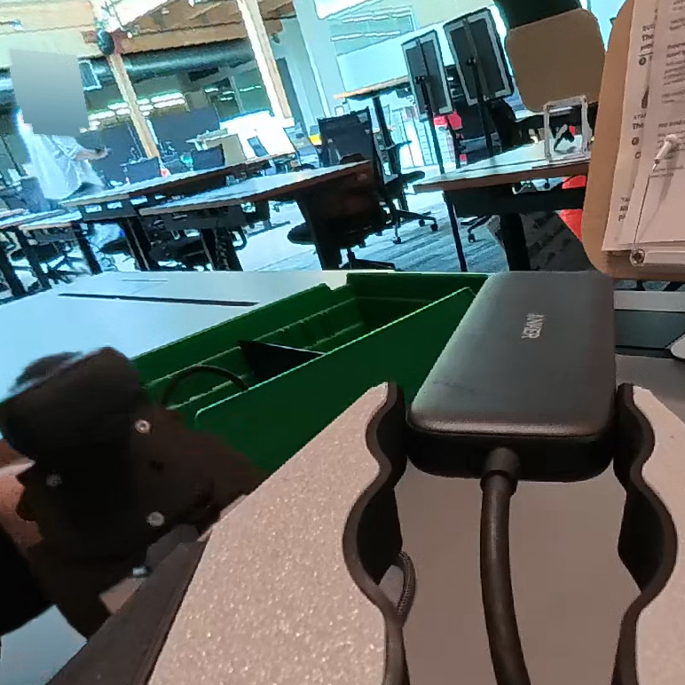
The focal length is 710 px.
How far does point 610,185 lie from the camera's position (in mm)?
573

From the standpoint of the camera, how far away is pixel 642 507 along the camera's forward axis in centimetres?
9.2

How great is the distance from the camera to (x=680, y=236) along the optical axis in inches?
19.74

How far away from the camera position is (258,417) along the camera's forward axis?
493mm

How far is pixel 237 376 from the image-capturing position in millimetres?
688

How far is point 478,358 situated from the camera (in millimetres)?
149

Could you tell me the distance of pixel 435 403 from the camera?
0.441 feet

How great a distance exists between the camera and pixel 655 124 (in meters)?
0.55

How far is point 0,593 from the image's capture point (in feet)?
1.29

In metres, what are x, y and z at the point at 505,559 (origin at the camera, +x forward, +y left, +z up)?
(0.107, -0.027, -0.035)
